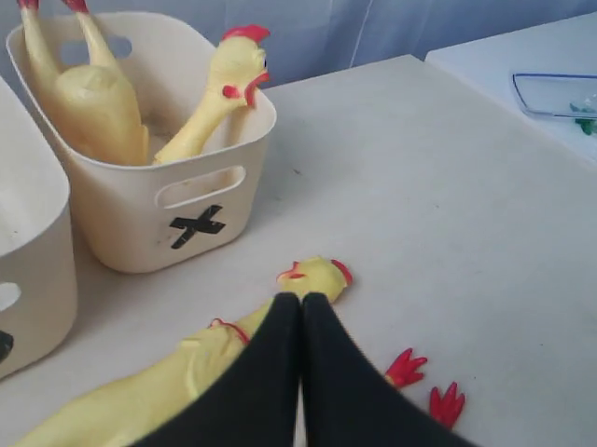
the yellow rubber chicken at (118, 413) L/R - left
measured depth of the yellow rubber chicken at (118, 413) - 10 in
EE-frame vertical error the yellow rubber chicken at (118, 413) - down: 5 in
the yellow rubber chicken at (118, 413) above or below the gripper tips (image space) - below
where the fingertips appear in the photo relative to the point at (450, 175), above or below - below
